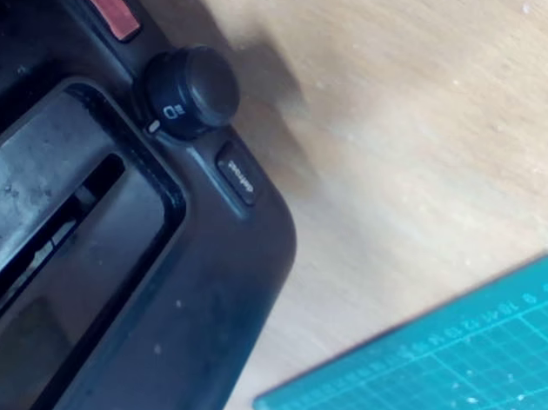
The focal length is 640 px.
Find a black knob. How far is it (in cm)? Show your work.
Location: (190, 86)
Opposite edges: (147, 101), (237, 84)
Span in pixels = √((237 - 147)² + (101 - 84)²) = 92 px
Physical span ≈ 3.8 cm
Depth = focal length · physical span / span in pixels = 640 · 3.8 / 92 = 26.4 cm
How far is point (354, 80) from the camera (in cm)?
30.4
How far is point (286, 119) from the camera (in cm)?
33.4
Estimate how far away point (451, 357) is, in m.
0.408
